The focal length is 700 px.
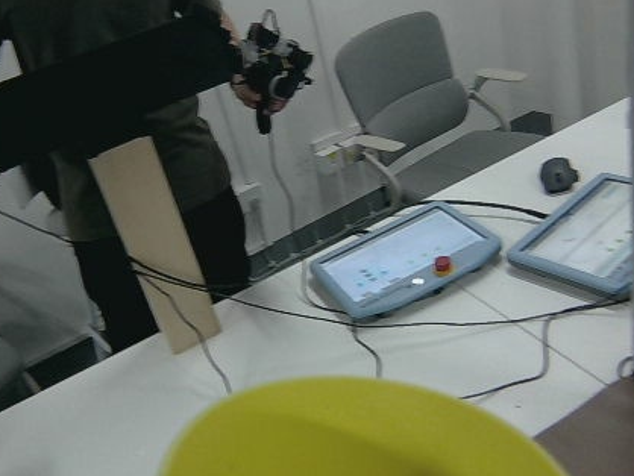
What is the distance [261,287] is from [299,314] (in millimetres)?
115

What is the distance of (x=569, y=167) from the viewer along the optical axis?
1235 millimetres

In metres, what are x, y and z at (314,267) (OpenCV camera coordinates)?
(-0.004, 0.049, 1.176)

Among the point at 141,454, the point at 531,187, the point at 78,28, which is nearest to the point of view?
the point at 141,454

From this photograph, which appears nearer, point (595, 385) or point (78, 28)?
point (595, 385)

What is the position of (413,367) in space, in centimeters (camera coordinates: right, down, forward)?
(12.9, 17.5, 96.4)

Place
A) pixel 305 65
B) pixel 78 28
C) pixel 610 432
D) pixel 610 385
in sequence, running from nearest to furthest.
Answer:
pixel 610 432, pixel 610 385, pixel 305 65, pixel 78 28

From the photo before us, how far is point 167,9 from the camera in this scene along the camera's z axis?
1271mm

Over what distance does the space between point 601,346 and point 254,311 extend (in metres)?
0.524

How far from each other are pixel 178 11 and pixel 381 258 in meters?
0.619

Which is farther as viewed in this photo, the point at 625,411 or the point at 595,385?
the point at 595,385

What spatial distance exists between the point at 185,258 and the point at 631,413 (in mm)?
621

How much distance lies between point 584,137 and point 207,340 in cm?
82.2

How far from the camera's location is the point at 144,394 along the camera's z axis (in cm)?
104.9

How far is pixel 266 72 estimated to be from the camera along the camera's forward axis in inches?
39.74

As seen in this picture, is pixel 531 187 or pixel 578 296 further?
pixel 531 187

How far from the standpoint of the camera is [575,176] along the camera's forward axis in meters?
1.233

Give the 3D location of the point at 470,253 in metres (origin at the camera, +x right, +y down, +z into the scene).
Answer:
(0.240, 0.024, 1.109)

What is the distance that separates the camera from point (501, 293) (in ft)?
3.427

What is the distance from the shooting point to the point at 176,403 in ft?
3.340

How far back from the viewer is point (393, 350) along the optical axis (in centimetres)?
100.0

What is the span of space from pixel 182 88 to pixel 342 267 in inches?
15.65

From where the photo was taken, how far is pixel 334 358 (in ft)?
3.342
